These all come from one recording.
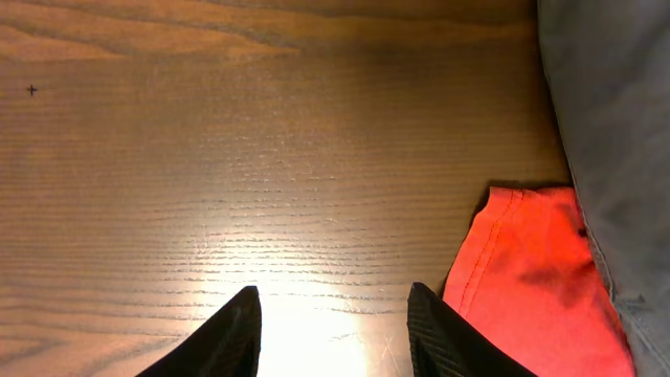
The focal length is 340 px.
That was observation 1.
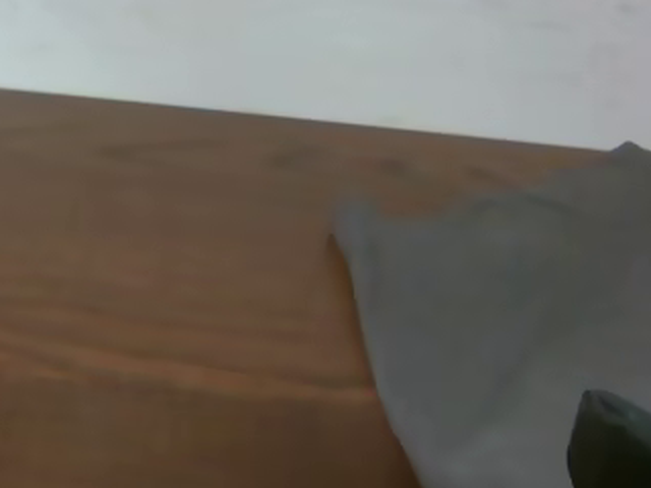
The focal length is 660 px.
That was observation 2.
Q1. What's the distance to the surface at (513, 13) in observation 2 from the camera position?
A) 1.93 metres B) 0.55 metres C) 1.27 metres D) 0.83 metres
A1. B

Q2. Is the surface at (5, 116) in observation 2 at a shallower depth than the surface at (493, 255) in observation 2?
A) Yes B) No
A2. B

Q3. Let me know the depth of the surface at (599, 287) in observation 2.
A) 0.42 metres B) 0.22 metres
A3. A

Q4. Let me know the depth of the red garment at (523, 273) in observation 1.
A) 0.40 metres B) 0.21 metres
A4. B

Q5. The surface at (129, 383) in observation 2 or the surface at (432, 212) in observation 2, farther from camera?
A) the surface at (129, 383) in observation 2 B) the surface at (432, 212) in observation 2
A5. B

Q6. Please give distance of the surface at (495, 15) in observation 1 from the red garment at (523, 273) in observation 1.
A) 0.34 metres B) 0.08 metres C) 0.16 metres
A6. C

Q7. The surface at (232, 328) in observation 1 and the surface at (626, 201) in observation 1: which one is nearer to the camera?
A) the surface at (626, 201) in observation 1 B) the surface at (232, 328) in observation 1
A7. B

